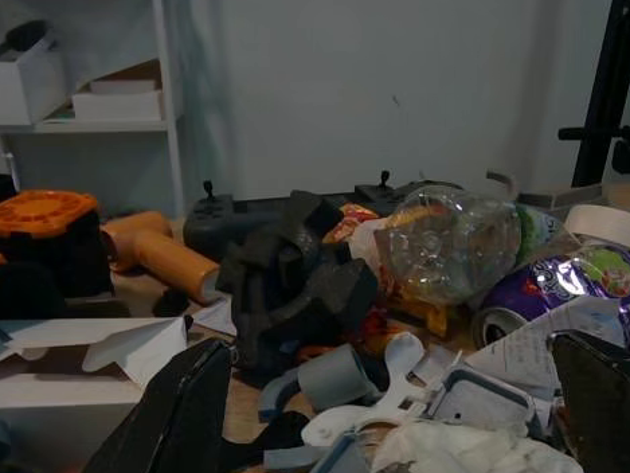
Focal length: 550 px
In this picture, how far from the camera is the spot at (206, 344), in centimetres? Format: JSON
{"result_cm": 10.1}
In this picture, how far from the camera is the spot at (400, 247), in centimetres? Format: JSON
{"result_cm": 29.5}
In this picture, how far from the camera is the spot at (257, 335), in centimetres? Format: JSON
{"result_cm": 30.2}
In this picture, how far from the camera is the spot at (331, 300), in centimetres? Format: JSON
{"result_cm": 28.3}
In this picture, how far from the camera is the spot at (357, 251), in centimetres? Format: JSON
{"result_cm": 34.6}
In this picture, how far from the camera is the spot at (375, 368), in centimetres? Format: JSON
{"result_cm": 29.9}
